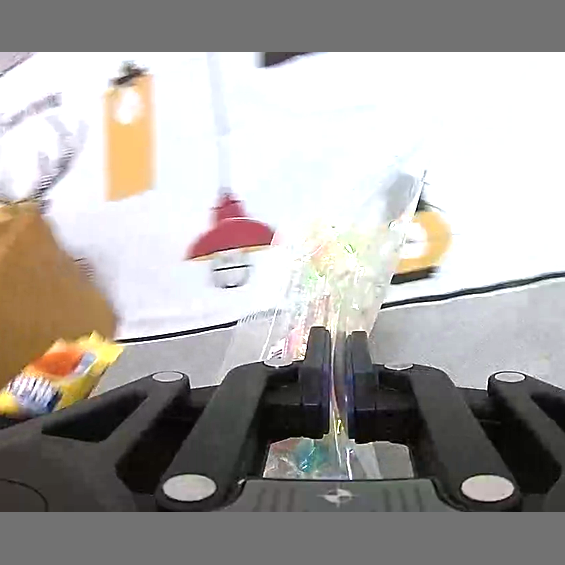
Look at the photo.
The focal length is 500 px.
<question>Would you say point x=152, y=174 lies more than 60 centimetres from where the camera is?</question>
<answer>No.</answer>
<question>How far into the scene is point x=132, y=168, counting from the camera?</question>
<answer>About 42.7 centimetres.</answer>
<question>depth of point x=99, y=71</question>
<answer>About 44.4 centimetres.</answer>
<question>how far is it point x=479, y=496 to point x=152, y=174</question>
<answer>About 40.4 centimetres.</answer>
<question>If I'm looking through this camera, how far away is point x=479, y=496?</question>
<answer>About 5.6 centimetres.</answer>
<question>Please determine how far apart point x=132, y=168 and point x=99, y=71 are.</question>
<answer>About 11.5 centimetres.</answer>
